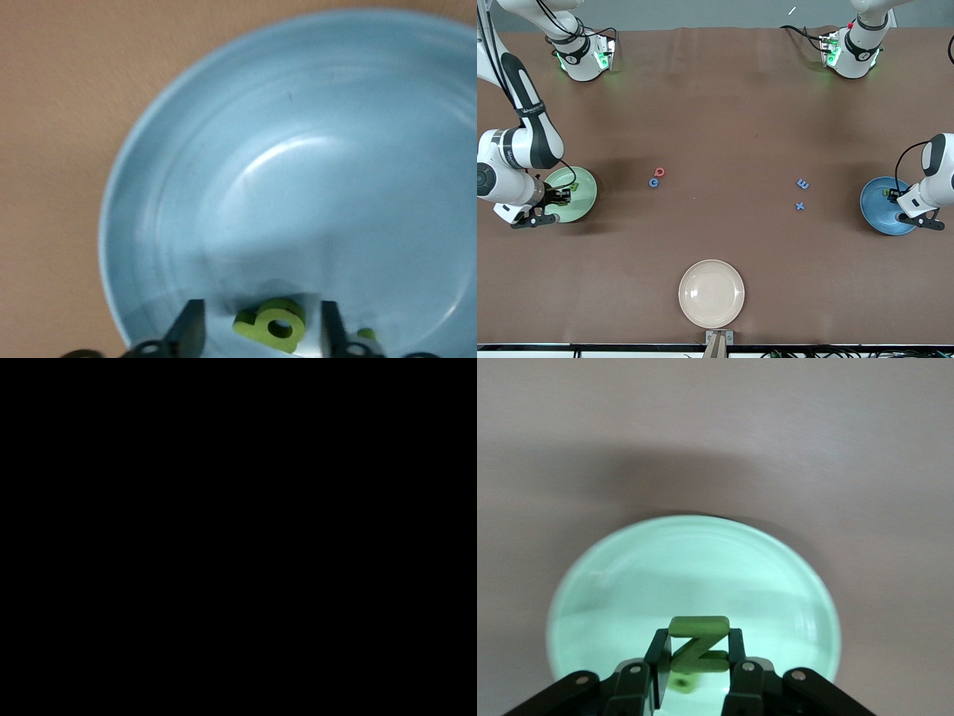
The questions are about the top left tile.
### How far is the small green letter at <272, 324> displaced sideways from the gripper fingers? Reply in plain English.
About 5 millimetres right.

